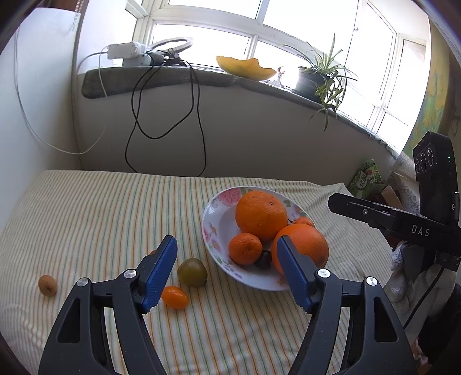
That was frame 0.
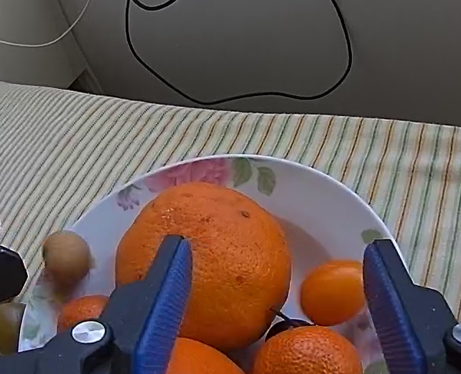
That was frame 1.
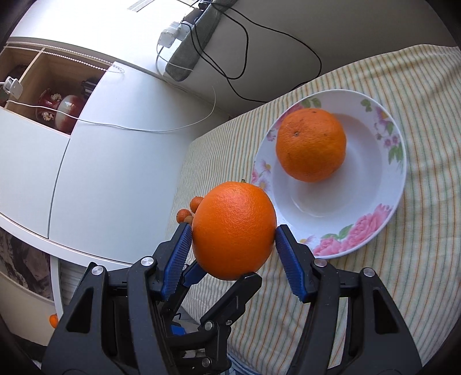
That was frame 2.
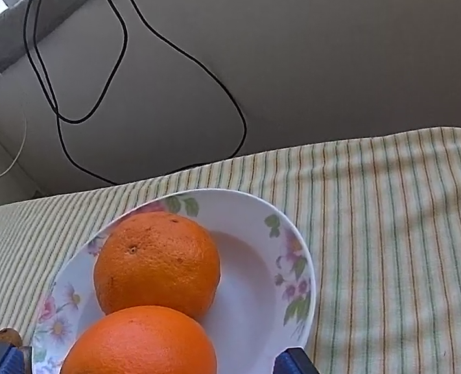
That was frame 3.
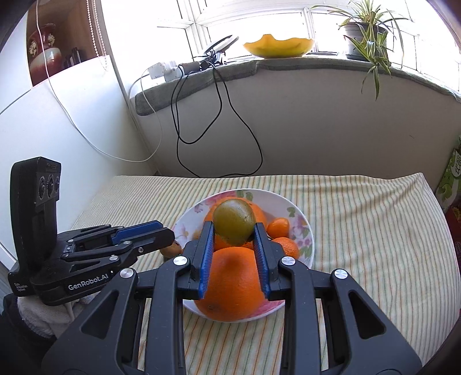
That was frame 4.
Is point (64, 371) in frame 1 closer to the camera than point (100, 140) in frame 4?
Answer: yes
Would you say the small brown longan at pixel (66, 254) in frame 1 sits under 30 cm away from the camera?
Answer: yes
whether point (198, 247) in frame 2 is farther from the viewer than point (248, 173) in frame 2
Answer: no
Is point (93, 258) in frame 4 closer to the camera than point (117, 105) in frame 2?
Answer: yes
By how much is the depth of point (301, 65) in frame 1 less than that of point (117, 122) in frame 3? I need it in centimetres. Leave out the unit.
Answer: 7.7
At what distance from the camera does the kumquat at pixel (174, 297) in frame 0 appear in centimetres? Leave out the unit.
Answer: 14.8
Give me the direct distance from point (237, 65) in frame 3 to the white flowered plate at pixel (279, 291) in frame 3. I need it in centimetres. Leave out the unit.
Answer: 33.9
